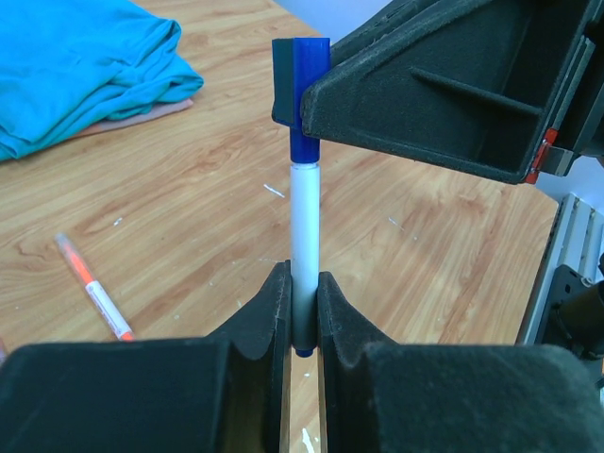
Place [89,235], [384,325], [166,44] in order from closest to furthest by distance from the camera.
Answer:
[89,235], [384,325], [166,44]

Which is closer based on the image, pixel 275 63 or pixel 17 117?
pixel 275 63

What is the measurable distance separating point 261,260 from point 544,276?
36.2cm

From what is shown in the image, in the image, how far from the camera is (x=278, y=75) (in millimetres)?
100

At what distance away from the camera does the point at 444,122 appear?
116 millimetres

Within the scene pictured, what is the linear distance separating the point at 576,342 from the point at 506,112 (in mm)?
373

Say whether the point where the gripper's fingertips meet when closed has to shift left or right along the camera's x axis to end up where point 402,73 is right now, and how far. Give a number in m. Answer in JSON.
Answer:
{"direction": "right", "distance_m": 0.027}

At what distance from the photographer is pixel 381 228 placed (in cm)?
41.8

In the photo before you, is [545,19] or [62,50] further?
[62,50]

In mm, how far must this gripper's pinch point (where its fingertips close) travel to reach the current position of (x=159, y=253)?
204

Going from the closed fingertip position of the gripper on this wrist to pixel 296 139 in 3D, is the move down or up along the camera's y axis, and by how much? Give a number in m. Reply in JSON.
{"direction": "up", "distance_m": 0.044}

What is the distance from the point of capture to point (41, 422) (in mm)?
31

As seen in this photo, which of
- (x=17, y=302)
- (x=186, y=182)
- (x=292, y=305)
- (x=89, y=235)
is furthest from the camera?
(x=186, y=182)

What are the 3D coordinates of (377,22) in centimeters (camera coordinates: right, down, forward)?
(2.2, -6.5, 11.5)

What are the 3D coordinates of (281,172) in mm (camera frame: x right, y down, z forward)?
(-30, -66, 421)

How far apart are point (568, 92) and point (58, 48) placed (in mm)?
455

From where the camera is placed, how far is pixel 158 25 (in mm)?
433

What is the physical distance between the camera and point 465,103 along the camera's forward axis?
11.7cm

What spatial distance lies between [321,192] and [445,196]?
0.614 feet

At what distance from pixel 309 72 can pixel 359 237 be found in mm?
313

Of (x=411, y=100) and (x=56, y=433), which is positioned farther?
(x=411, y=100)

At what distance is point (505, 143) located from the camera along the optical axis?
0.406 feet

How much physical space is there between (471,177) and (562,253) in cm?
16.0

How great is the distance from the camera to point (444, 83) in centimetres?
10.7

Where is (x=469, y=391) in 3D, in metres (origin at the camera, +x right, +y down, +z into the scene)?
(0.014, 0.014, 0.032)

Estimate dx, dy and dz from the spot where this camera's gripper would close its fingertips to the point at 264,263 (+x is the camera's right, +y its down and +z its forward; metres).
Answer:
(-0.039, 0.013, 0.190)

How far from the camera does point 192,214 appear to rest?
13.61 inches
